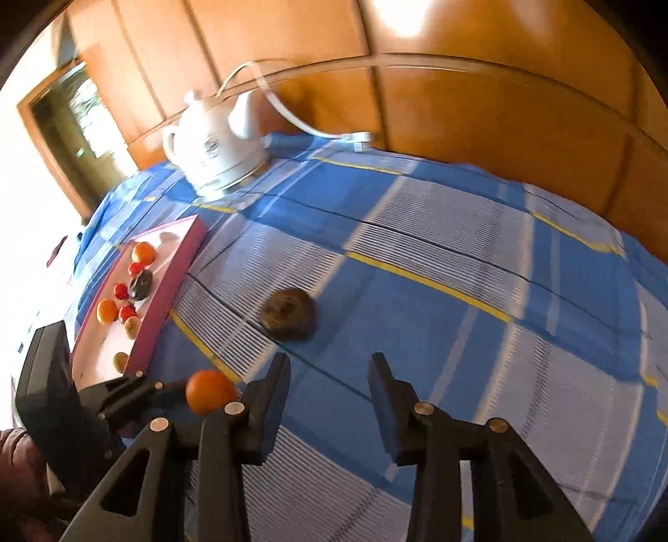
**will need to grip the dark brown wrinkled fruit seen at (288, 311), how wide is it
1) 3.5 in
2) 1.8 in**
2

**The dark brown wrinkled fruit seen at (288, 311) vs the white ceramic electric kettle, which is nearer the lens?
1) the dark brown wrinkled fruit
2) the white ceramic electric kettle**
1

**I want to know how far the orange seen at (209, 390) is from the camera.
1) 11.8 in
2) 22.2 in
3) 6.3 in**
3

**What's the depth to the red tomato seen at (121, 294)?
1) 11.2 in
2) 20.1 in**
1

